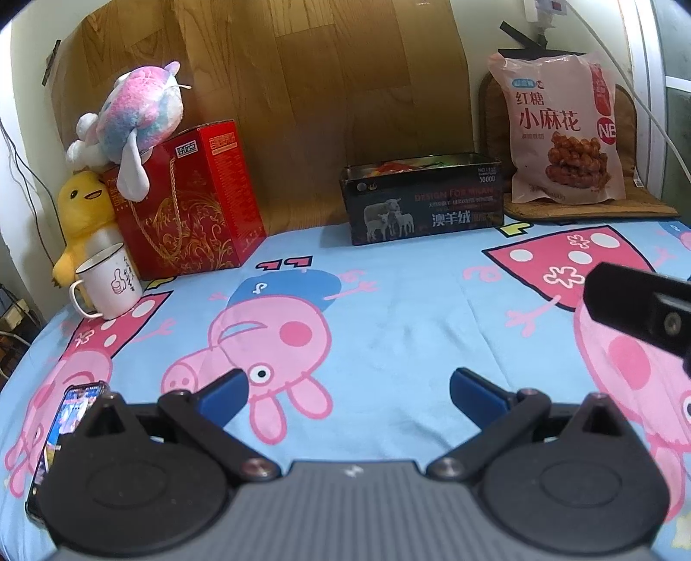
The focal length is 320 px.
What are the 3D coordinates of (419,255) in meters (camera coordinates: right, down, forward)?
(0.072, -0.045, 0.344)

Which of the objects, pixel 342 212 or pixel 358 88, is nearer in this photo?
pixel 358 88

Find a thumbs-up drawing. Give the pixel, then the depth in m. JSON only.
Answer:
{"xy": [119, 282], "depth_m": 0.355}

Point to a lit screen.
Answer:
[65,427]

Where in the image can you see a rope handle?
[175,197]

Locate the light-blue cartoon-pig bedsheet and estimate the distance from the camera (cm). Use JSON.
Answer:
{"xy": [410, 311], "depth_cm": 26.5}

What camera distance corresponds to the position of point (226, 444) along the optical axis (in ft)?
0.215

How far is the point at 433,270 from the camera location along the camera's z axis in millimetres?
311

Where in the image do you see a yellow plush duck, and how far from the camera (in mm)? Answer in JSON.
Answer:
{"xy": [84, 216], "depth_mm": 344}

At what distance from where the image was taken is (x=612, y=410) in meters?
0.065

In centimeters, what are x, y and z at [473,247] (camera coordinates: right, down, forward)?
(13.2, -5.3, 33.7)

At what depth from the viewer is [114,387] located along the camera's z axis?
243 millimetres

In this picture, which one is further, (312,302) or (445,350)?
(312,302)

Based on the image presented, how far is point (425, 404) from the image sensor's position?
0.188m

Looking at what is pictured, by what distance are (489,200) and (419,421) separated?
294mm

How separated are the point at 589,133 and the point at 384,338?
42.2 cm

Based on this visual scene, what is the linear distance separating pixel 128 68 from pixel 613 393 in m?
0.733

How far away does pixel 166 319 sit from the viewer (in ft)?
1.081

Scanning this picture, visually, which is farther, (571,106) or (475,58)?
(475,58)

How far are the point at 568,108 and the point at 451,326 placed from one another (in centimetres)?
38.7

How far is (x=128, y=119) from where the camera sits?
0.942 feet

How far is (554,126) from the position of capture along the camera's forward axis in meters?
0.342

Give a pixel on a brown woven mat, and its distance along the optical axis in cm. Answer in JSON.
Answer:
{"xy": [605, 207], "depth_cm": 34.6}
